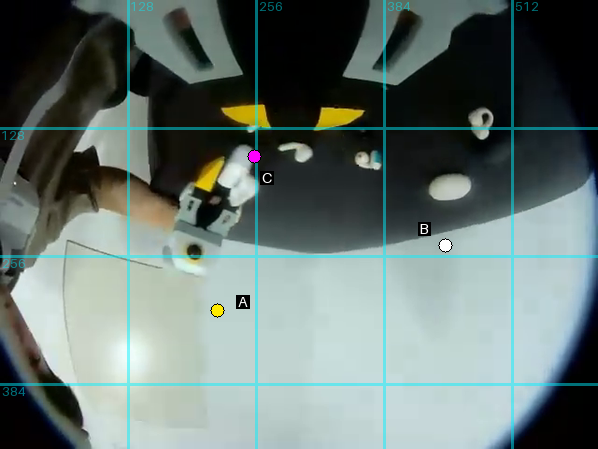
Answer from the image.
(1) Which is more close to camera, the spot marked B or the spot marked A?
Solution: The spot marked B.
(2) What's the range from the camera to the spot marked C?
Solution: 20.7 cm.
